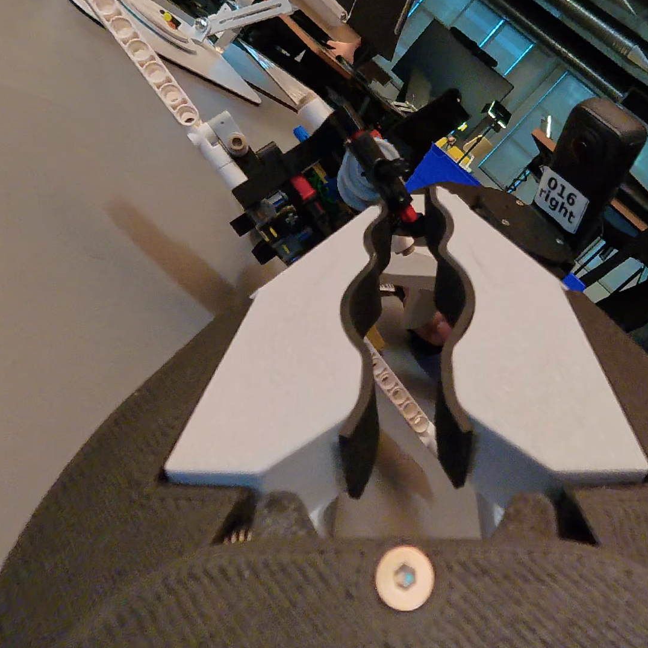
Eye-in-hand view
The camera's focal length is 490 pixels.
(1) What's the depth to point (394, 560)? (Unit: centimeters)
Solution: Roughly 5.6cm.
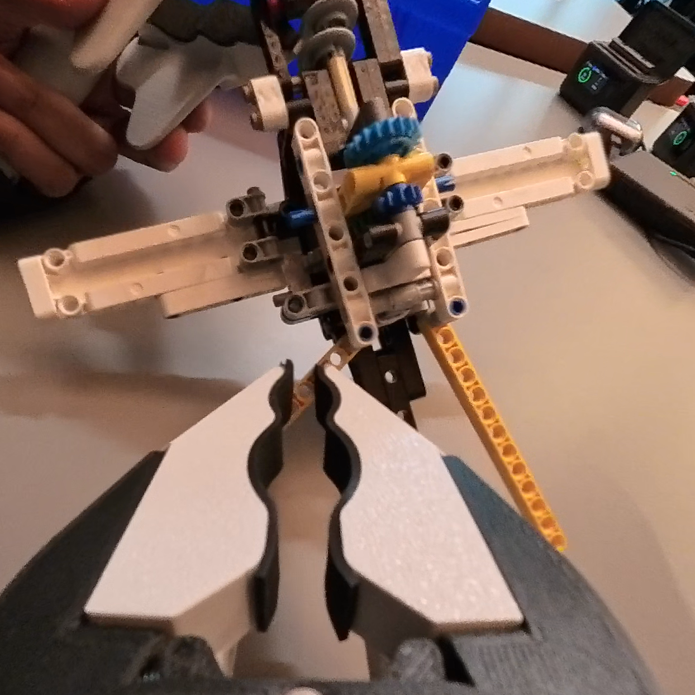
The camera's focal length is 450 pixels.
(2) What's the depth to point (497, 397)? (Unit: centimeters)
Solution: Roughly 24.4cm.
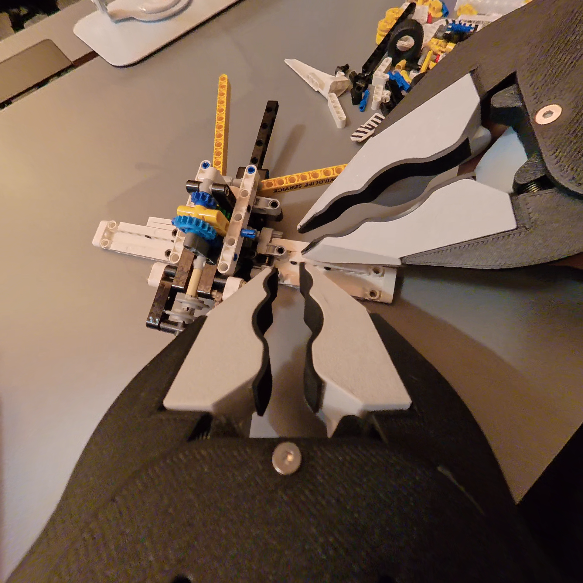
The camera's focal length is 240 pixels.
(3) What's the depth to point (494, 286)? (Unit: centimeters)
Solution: Roughly 15.9cm.
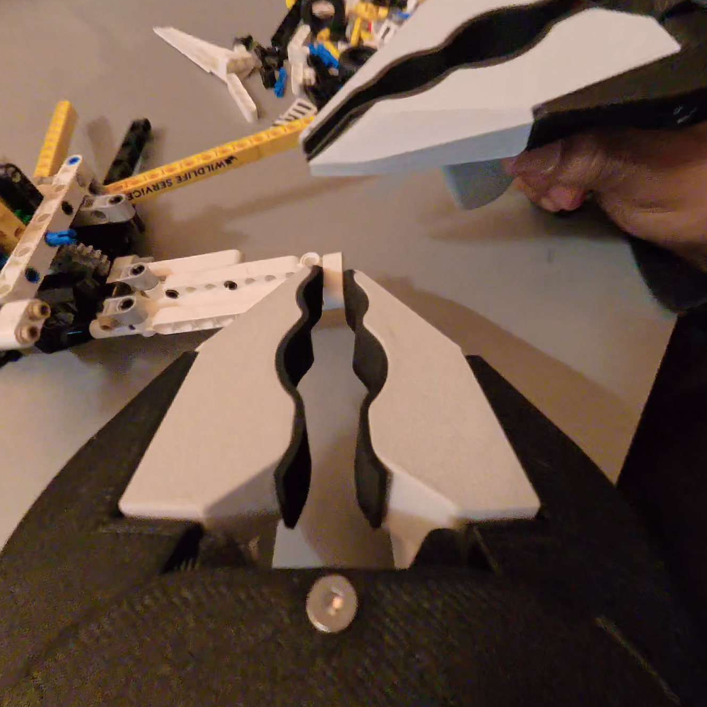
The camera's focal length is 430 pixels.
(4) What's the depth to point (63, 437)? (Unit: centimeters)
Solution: Roughly 17.1cm.
